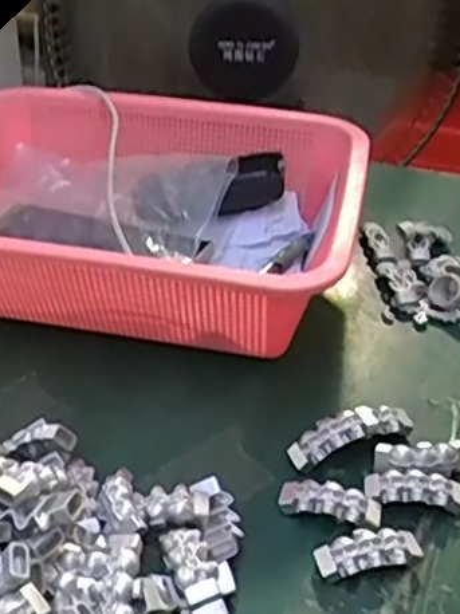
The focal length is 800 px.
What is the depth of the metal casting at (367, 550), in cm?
36.7
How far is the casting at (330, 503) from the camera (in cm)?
38.9
